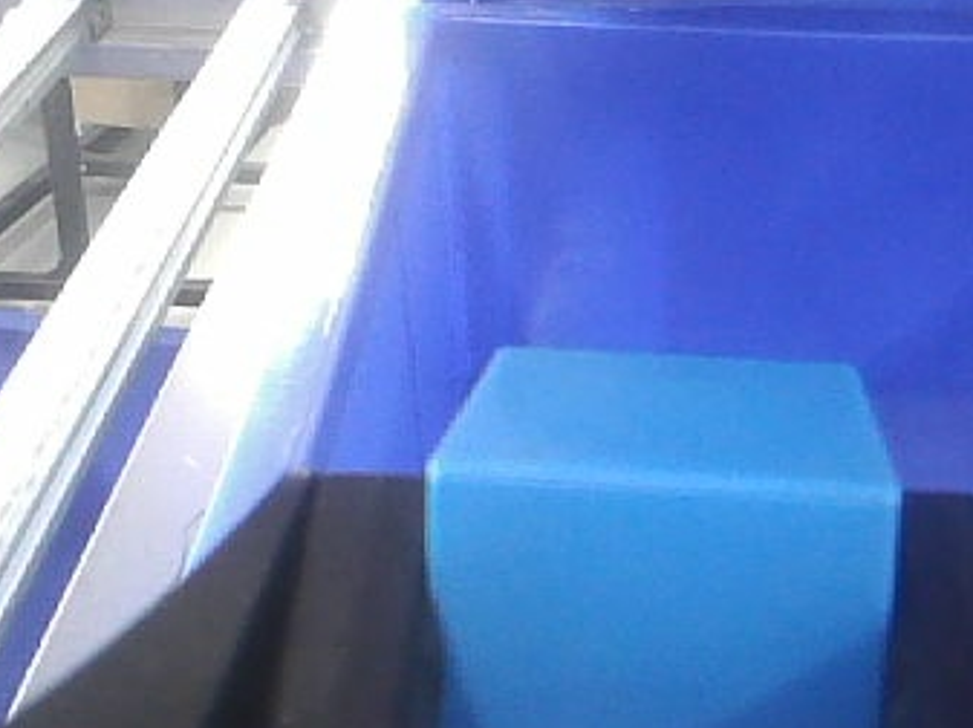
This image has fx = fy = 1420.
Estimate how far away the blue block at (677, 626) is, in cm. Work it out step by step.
Actual size ~ 3.2 cm
Edges: (440, 614), (884, 637)
Apparent size = sqrt((884 - 440)**2 + (637 - 614)**2) = 445 px
Distance = focal length * actual size / apparent size = 1420 * 3.2 / 445 = 10.2 cm
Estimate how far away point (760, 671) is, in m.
0.105
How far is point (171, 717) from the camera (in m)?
0.080
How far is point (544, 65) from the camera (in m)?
0.558
